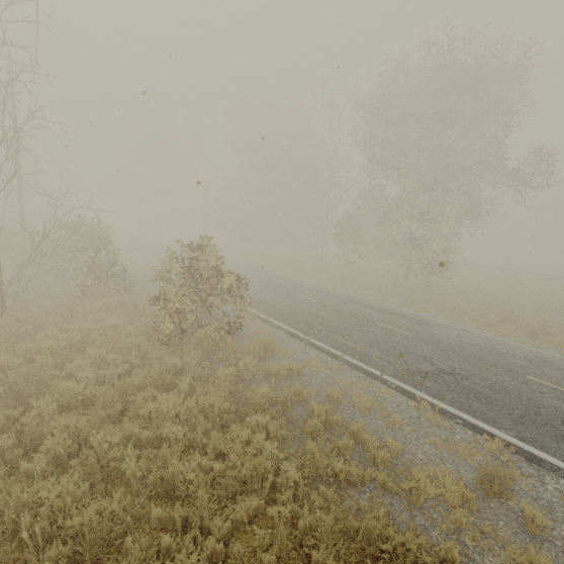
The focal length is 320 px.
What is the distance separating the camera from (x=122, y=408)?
650 centimetres

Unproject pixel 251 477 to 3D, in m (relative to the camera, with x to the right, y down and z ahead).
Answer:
(-0.52, 3.24, 5.39)

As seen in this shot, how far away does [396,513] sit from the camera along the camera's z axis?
4.93m

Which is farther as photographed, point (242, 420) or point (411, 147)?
point (411, 147)

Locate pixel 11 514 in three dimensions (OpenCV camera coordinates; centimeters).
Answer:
(-347, 298, 402)

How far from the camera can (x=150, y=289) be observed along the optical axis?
15.2m

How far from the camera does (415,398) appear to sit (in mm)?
8081

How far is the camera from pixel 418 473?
18.1 feet

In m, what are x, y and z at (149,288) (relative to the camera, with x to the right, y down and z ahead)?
(-6.04, 0.29, 14.38)

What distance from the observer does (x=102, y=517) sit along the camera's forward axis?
4151 millimetres

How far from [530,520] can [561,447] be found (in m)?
2.64

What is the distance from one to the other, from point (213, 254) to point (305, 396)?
191 inches

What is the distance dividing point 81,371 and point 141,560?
4674mm

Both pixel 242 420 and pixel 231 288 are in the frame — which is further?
pixel 231 288

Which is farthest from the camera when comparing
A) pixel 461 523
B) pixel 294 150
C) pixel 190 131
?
pixel 190 131

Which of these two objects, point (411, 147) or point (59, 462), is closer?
point (59, 462)

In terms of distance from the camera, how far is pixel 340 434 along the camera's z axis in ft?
21.5

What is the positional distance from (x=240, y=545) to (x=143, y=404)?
325cm

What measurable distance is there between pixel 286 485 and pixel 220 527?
134 cm

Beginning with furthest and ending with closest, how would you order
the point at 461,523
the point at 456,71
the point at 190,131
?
the point at 190,131 > the point at 456,71 > the point at 461,523

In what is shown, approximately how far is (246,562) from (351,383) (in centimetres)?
506

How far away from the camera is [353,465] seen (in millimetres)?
5375
